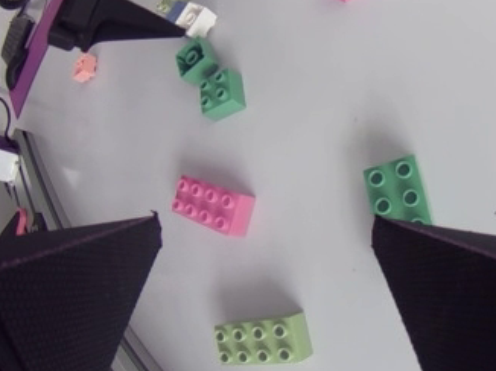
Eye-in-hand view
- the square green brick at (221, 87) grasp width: 1.3 in
